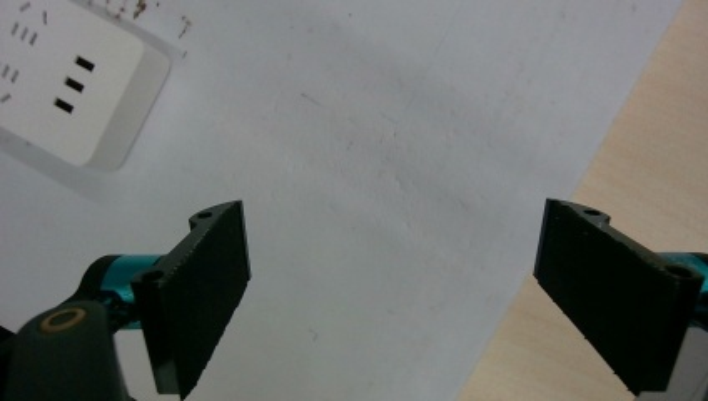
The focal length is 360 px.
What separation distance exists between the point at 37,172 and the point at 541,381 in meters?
0.373

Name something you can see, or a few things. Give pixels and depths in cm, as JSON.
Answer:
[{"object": "table", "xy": [660, 126], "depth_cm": 24.2}]

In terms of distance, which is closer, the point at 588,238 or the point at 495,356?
the point at 588,238

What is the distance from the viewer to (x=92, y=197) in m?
0.245

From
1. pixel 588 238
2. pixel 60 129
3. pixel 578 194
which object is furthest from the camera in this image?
pixel 578 194

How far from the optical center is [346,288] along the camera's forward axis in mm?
241

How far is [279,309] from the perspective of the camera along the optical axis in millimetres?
243

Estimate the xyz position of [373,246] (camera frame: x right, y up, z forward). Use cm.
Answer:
(1.3, -3.1, 24.0)

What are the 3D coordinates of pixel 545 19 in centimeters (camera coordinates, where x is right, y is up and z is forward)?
(12.4, 11.7, 23.4)

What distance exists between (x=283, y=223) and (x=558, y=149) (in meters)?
0.187

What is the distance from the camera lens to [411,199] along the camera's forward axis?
0.782 feet

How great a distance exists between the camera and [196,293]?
74 millimetres

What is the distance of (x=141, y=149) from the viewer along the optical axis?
24.3 centimetres

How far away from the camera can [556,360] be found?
0.246 meters

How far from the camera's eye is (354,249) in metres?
0.240

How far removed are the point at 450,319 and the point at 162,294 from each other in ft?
0.695

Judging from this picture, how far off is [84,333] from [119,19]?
26.1cm

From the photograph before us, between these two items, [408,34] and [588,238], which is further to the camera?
[408,34]
